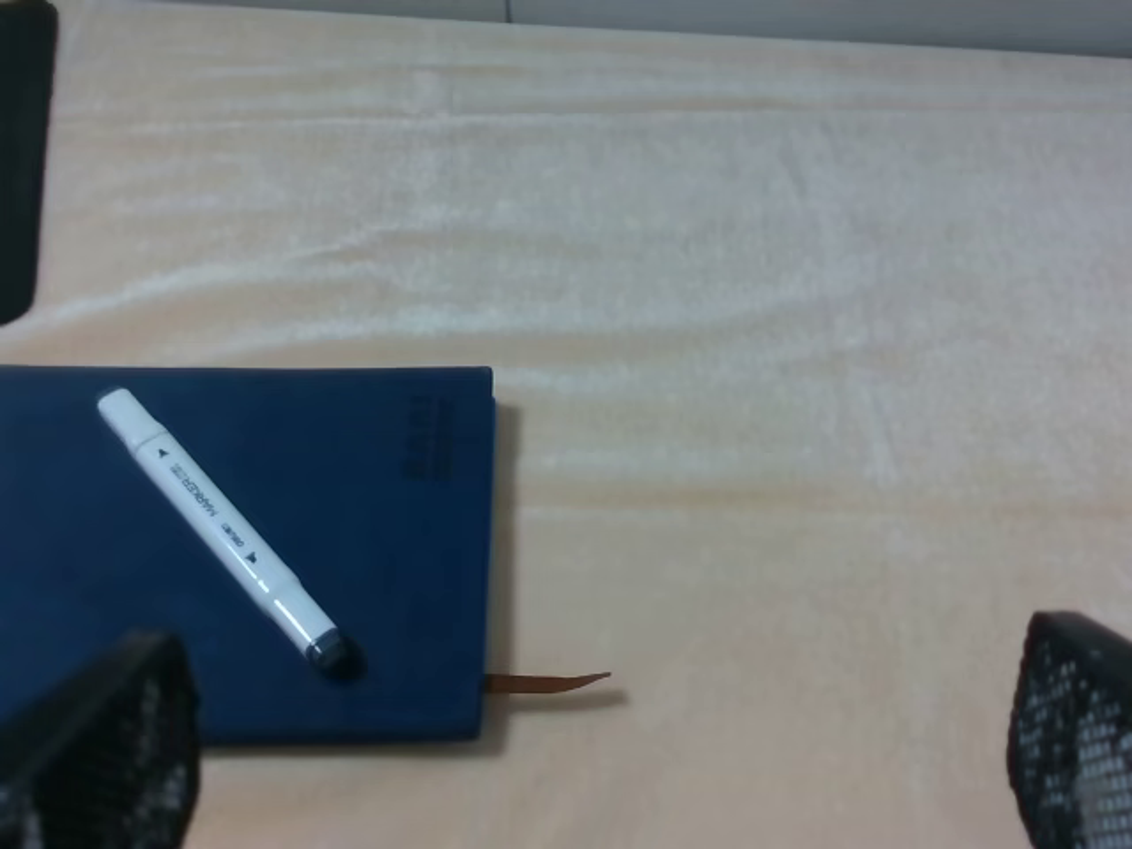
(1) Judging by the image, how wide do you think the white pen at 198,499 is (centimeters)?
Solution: Approx. 1.4 centimeters.
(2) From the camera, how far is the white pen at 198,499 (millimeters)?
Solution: Approx. 390 millimeters.
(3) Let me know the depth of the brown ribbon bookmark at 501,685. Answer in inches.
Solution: Approx. 14.6 inches.
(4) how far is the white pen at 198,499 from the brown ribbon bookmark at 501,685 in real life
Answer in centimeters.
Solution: Approx. 12.8 centimeters.
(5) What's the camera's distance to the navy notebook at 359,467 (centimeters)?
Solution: Approx. 41.6 centimeters.
